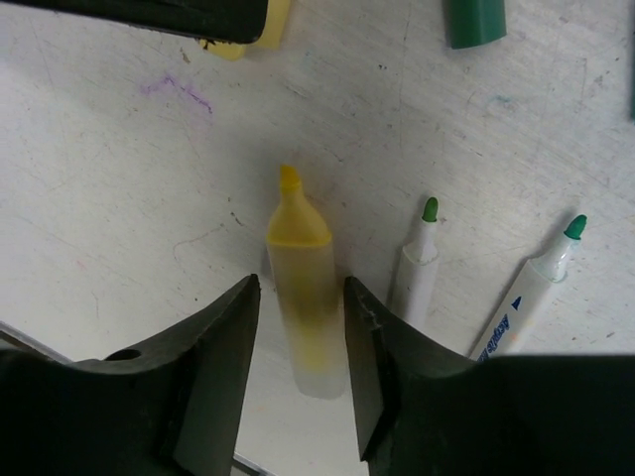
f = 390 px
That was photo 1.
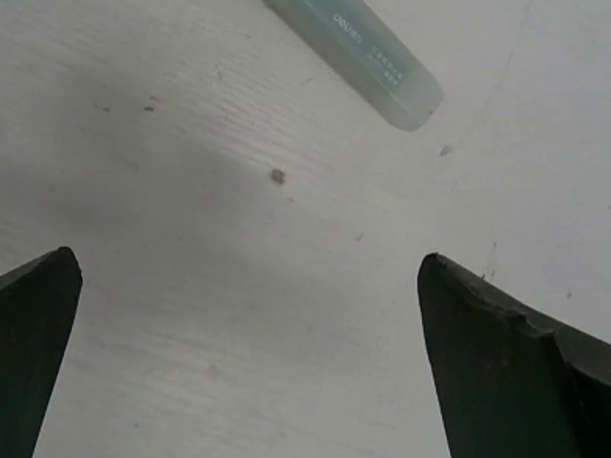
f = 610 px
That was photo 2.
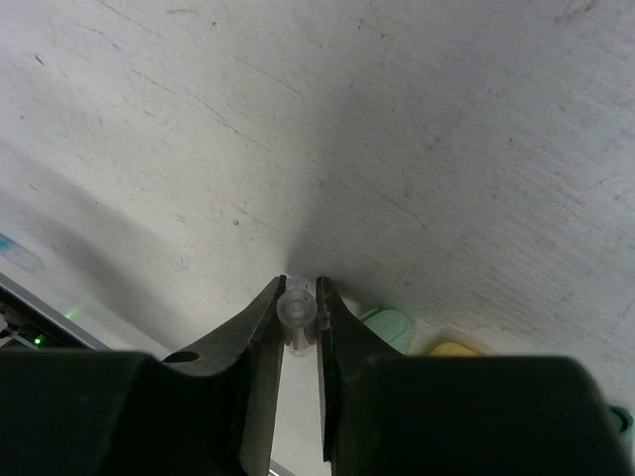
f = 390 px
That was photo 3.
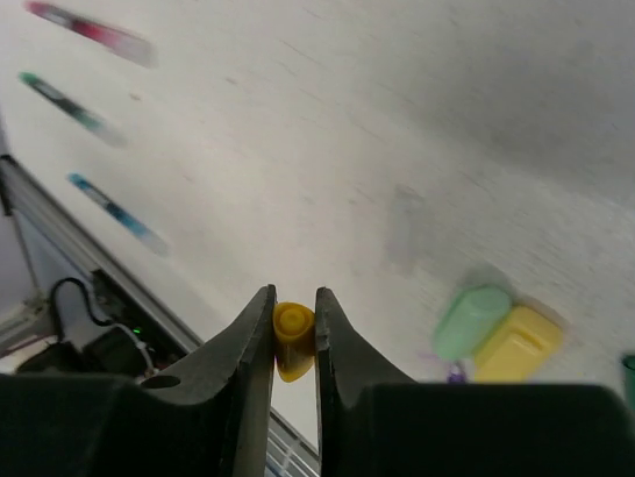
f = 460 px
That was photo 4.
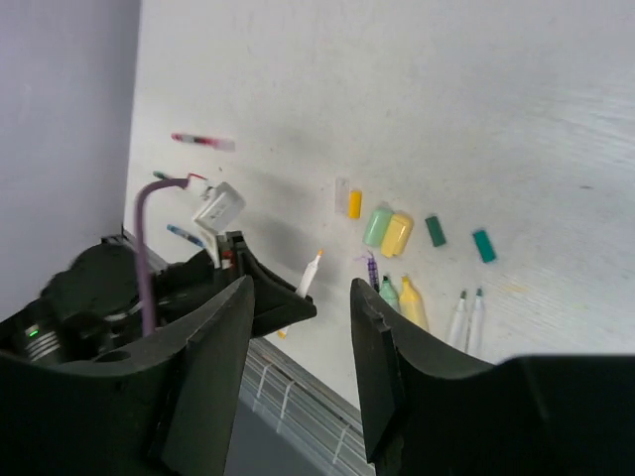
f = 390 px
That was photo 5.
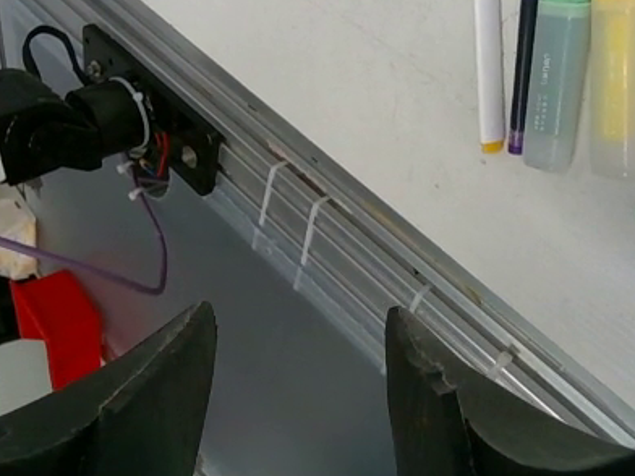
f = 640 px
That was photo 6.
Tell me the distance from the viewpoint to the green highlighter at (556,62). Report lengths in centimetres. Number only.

28.1

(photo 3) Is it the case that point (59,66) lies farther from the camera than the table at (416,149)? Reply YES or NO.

YES.

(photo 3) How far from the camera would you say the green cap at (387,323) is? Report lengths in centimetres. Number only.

14.2

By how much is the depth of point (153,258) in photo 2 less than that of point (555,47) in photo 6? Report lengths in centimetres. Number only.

4.6

